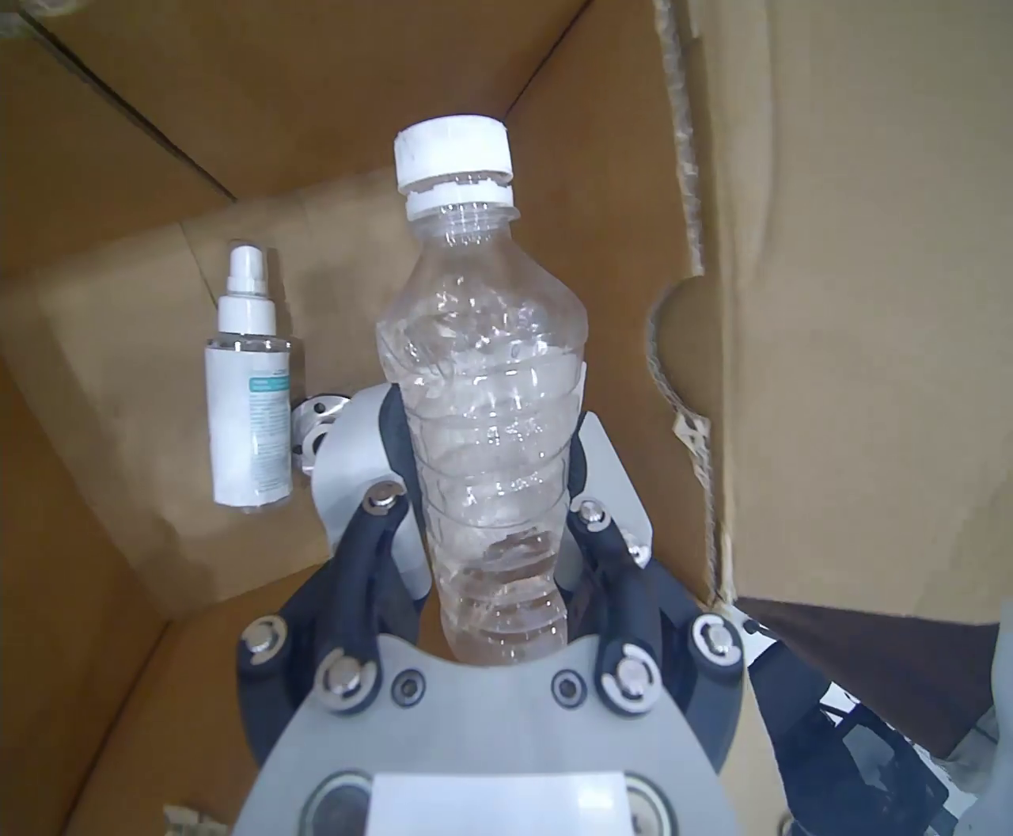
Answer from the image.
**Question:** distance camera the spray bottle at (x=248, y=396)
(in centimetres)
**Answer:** 18.8 centimetres

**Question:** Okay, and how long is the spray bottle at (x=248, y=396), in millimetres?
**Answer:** 137 millimetres

